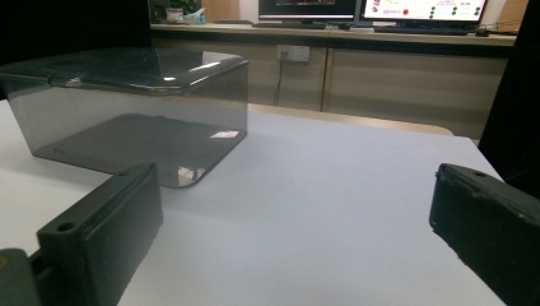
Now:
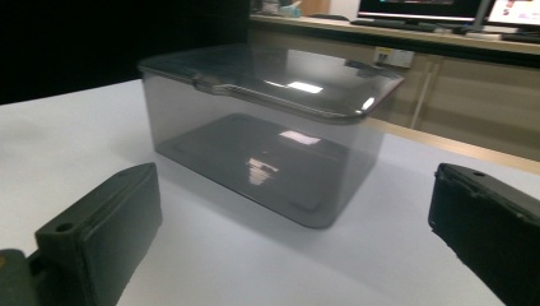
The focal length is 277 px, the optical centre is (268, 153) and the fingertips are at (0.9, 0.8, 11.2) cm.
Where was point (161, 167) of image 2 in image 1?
[38, 168]
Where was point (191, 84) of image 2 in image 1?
[47, 82]
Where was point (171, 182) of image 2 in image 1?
[48, 178]
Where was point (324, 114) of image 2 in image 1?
[152, 88]
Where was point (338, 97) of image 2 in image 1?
[174, 75]
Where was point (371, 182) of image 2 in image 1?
[239, 149]
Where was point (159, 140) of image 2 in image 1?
[38, 146]
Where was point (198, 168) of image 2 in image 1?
[79, 163]
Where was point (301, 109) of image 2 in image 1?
[136, 88]
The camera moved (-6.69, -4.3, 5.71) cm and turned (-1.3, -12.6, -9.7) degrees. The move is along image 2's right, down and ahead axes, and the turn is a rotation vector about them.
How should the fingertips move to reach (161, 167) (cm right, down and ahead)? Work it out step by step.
Match in image 1: (38, 168)
Lens distortion: small
With the camera's turn undone = (38, 168) rotated by (1.3, 12.6, 9.7) degrees = (127, 131)
Shift in y = 131 - 167 = -36 px
Pixels from centre = 131 - 153 = -22 px
Depth = (focal length × move down - pixels from centre × move ahead) / shift = (277 × (-4.3) - (-22) × 5.71) / (-36) = (-1191.1 - (-125.62)) / (-36) = -1065.48 / (-36) = 29.6 cm
Right of the camera = (x - centre x) × depth / focal length = (161 - 268) × 29.6 / 277 = -11.4 cm
Down from the camera = (y - centre y) × depth / focal length = (167 - 153) × 29.6 / 277 = 1.5 cm
Offset = (right, down, depth) - fingertips = (-11.4, 1.5, 29.6) - (0.9, 0.8, 11.2) = (-12.3, 0.7, 18.4) cm
Between the fingers? no
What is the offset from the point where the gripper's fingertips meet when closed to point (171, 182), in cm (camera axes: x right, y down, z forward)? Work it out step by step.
Match in image 1: (48, 178)
Lens distortion: small
With the camera's turn undone = (48, 178) rotated by (1.3, 12.6, 9.7) degrees = (133, 141)
Shift in y = 141 - 182 = -41 px
Pixels from centre = 141 - 153 = -12 px
Depth = (focal length × move down - pixels from centre × move ahead) / shift = (277 × (-4.3) - (-12) × 5.71) / (-41) = (-1191.1 - (-68.52)) / (-41) = -1122.58 / (-41) = 27.4 cm
Right of the camera = (x - centre x) × depth / focal length = (171 - 268) × 27.4 / 277 = -9.6 cm
Down from the camera = (y - centre y) × depth / focal length = (182 - 153) × 27.4 / 277 = 2.9 cm
Offset = (right, down, depth) - fingertips = (-9.6, 2.9, 27.4) - (0.9, 0.8, 11.2) = (-10.5, 2.1, 16.2) cm
Between the fingers? no
